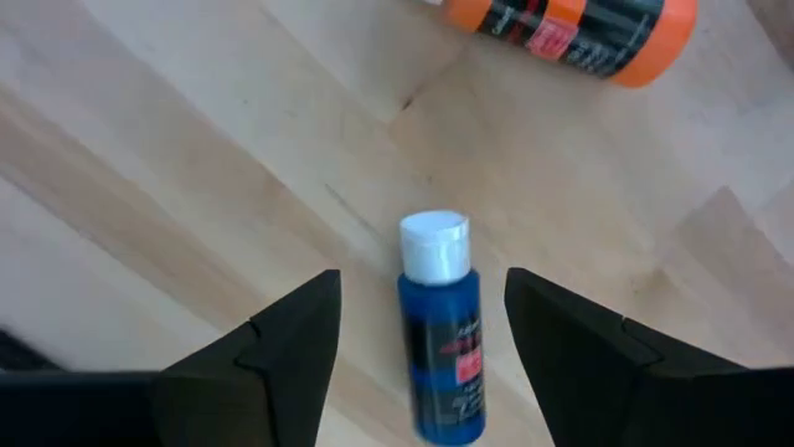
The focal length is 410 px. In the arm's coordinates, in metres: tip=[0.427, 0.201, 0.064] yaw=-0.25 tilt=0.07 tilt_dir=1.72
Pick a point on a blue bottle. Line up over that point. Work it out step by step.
Blue bottle: at (439, 279)
Where the gripper would land: (427, 235)
Error right in the picture ≈ 0.005 m
Error up in the picture ≈ -0.016 m
Picture right, in the arm's axes = (cos(yaw), sin(yaw)) = (cos(-0.25), sin(-0.25)) = (0.969, -0.247)
Picture up, in the arm's axes = (-sin(yaw), cos(yaw)) = (0.247, 0.969)
Move = error right · picture right + error up · picture up = 0.005 · (0.969, -0.247) + (-0.016) · (0.247, 0.969) = (0.001, -0.017) m
New position = tip + move = (0.427, 0.201) + (0.001, -0.017) = (0.428, 0.184) m
Distance to move = √(0.001² + (-0.017)²) = 0.017 m
Already lined up (within 0.02 m)? 0.017 < 0.02, so yes
